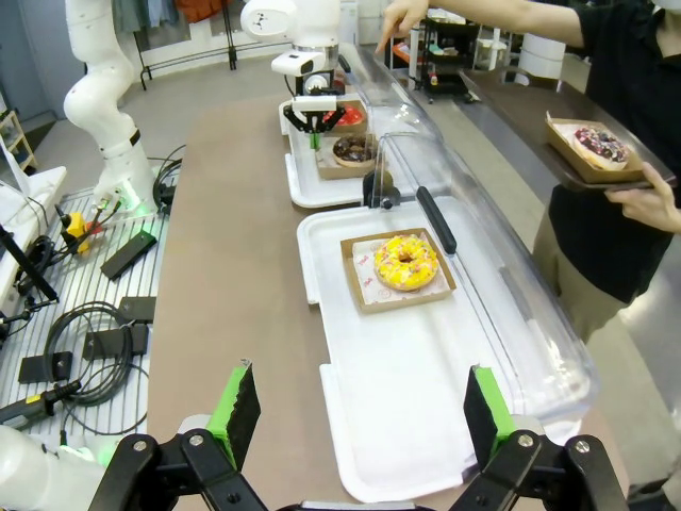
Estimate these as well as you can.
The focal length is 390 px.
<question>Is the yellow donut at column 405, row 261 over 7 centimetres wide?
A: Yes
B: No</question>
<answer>A: Yes</answer>
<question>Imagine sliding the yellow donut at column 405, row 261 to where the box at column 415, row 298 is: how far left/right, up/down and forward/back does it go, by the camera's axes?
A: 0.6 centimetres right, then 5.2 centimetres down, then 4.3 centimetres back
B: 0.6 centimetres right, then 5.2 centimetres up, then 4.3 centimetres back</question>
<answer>A: 0.6 centimetres right, then 5.2 centimetres down, then 4.3 centimetres back</answer>
